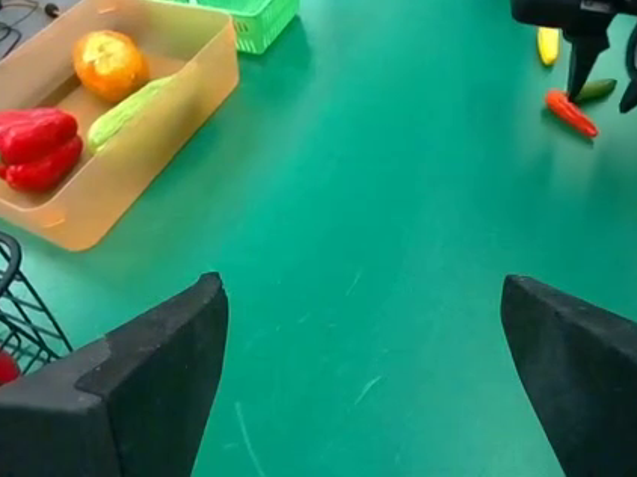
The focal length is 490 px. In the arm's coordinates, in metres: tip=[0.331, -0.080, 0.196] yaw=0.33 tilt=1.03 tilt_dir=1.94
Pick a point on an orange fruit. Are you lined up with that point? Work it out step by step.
Orange fruit: at (109, 56)
Spot straight below the gripper: (368, 476)
Error right in the image ≈ -0.221 m
Error up in the image ≈ 0.342 m
Image right, in the arm's axes = (cos(yaw), sin(yaw)) = (cos(0.33), sin(0.33)) = (0.946, 0.324)
Image up, in the arm's axes = (-sin(yaw), cos(yaw)) = (-0.324, 0.946)
Move = error right * image right + error up * image up = -0.221 * (0.946, 0.324) + 0.342 * (-0.324, 0.946) = (-0.320, 0.252) m
Goal = tip + move = (0.331, -0.080) + (-0.320, 0.252) = (0.011, 0.172) m
Length of the move = sqrt((-0.320)^2 + 0.252^2) = 0.407 m
Lined up (within 0.02 m)? 0.407 >= 0.02, so no
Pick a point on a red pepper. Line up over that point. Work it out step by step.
Red pepper: at (32, 138)
Spot straight below the gripper: (368, 476)
Error right in the image ≈ -0.259 m
Error up in the image ≈ 0.240 m
Image right, in the arm's axes = (cos(yaw), sin(yaw)) = (cos(0.33), sin(0.33)) = (0.946, 0.324)
Image up, in the arm's axes = (-sin(yaw), cos(yaw)) = (-0.324, 0.946)
Move = error right * image right + error up * image up = -0.259 * (0.946, 0.324) + 0.240 * (-0.324, 0.946) = (-0.323, 0.143) m
Goal = tip + move = (0.331, -0.080) + (-0.323, 0.143) = (0.008, 0.063) m
Length of the move = sqrt((-0.323)^2 + 0.143^2) = 0.353 m
Lined up to begin with (within 0.02 m)? 0.353 >= 0.02, so no
